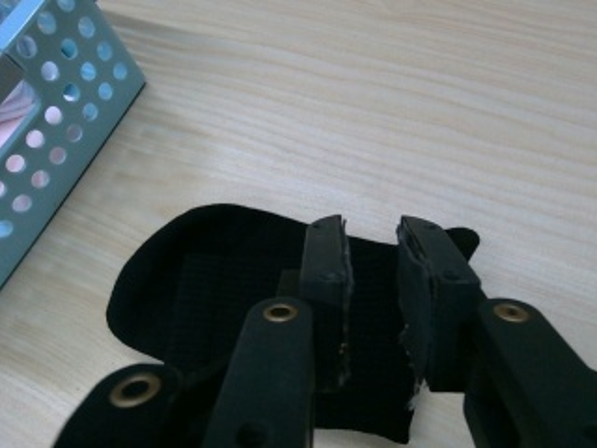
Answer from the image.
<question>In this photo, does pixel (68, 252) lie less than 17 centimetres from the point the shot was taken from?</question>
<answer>no</answer>
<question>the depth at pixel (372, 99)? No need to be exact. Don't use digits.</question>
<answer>twenty-three centimetres</answer>
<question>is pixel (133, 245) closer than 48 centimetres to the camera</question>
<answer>yes</answer>
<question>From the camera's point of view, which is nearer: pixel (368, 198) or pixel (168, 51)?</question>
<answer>pixel (368, 198)</answer>
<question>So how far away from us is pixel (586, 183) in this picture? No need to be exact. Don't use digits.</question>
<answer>nineteen centimetres</answer>
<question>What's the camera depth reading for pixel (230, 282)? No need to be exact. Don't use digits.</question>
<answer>twenty centimetres</answer>
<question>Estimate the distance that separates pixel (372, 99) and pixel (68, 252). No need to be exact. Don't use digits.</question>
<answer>nineteen centimetres</answer>
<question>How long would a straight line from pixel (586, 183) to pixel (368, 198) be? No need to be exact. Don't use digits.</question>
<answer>eleven centimetres</answer>
